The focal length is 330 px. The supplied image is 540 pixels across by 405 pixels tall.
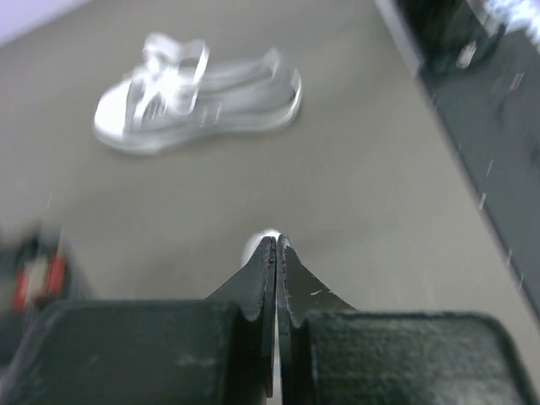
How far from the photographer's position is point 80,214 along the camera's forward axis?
1.354ft

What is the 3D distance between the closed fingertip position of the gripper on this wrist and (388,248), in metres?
0.20

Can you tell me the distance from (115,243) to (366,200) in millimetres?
292

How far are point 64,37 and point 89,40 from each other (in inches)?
2.02

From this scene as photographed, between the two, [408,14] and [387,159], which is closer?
[387,159]

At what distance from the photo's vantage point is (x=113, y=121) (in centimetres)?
38.6

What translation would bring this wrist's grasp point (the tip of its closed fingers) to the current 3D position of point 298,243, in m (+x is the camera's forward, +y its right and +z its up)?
(0.188, 0.023, -0.022)

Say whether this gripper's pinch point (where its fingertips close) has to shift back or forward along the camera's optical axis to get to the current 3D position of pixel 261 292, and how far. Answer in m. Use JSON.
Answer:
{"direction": "back", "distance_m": 0.064}

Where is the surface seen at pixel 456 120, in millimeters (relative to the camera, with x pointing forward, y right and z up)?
(328, 182, 83)

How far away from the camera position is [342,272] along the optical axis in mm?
320

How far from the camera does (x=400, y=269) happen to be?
12.11 inches

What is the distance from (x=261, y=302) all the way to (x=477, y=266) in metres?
0.28

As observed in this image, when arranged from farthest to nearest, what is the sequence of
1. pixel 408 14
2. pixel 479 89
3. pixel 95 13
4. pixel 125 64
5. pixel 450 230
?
pixel 95 13
pixel 125 64
pixel 408 14
pixel 479 89
pixel 450 230

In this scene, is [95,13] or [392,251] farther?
[95,13]

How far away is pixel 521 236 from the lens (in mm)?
288

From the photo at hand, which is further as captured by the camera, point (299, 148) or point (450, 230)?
point (299, 148)

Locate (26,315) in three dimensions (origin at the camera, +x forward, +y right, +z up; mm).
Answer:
(150, -114, -51)

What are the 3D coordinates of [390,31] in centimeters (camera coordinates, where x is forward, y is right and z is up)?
(37.1, 13.2, 19.5)

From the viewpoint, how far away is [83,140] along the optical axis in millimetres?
444

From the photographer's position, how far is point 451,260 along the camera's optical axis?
29.9cm

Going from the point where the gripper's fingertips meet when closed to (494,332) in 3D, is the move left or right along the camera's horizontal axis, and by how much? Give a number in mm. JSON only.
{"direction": "right", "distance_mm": 21}

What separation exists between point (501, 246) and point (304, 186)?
190 mm

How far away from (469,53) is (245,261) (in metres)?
0.32

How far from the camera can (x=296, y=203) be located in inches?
13.72

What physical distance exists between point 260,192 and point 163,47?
252 mm

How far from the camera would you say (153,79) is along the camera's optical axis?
0.36 meters

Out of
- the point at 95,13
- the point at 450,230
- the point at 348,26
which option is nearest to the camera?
the point at 450,230
